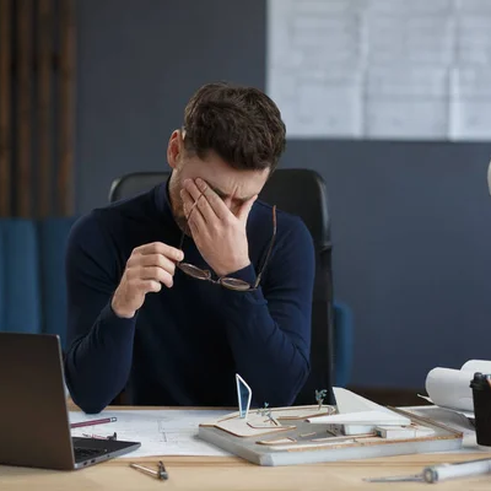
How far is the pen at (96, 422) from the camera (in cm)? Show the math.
Edge pixels: (70, 425), (117, 419)
Actual size parallel to the image plane ≈ 8.1 cm
Size in the image = √((117 − 70)² + (425 − 419)²) = 47 px
Focal length ≈ 1810 px
Distance from the camera = focal length × actual size ÷ size in the image = 1810 × 8.1 ÷ 47 = 311.9 cm
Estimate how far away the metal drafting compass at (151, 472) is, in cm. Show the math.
Edge pixels: (130, 463), (167, 479)
Actual size parallel to the image plane ≈ 6.0 cm
Size in the image = √((167 − 130)² + (479 − 463)²) = 40 px
Distance from the camera = focal length × actual size ÷ size in the image = 1810 × 6.0 ÷ 40 = 271.5 cm
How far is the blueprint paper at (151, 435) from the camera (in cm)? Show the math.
Edge pixels: (69, 414), (221, 417)
Actual size parallel to the image plane ≈ 25.4 cm
Size in the image = √((221 − 69)² + (417 − 414)²) = 152 px
Distance from the camera = focal length × actual size ÷ size in the image = 1810 × 25.4 ÷ 152 = 302.5 cm
